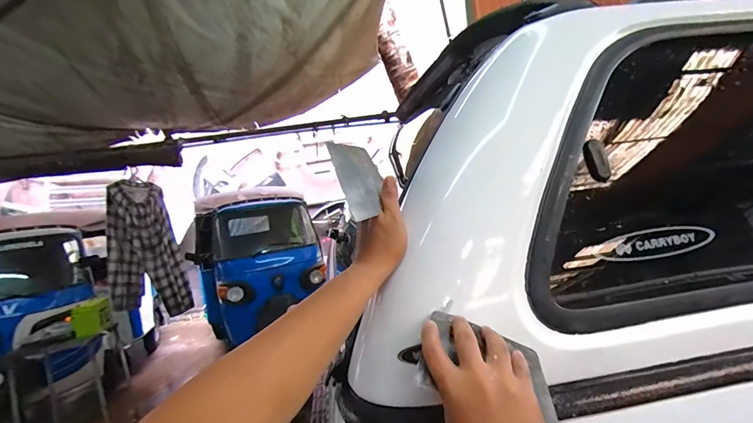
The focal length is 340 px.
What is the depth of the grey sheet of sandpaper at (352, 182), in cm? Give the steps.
Opposite edges: (331, 141), (360, 222)
Real span ≈ 10.9 cm
Apparent span = √((360 − 331)² + (222 − 141)²) = 86 px
Distance from the camera = focal length × real span ÷ apparent span = 340 × 10.9 ÷ 86 = 43.1 cm
